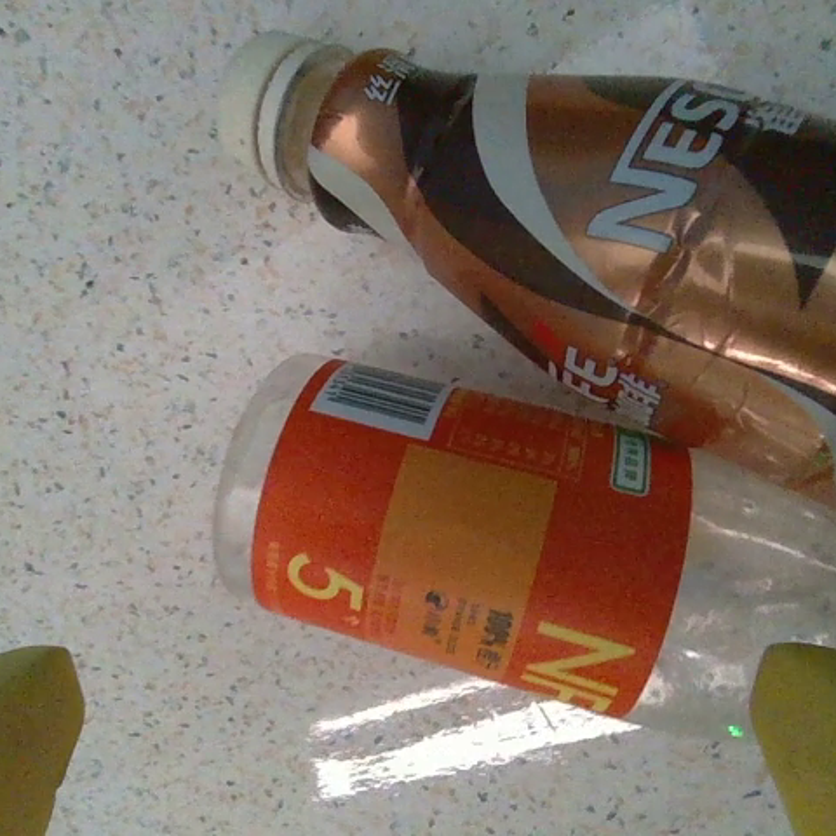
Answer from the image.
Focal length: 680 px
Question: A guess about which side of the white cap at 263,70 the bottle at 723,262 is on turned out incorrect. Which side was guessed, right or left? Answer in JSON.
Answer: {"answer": "left"}

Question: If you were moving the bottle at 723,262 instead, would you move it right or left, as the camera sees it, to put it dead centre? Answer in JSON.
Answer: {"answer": "left"}

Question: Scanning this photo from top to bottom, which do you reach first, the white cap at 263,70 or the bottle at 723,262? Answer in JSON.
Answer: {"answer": "the white cap"}

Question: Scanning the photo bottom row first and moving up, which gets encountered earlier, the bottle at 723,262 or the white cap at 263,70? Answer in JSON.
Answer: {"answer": "the bottle"}

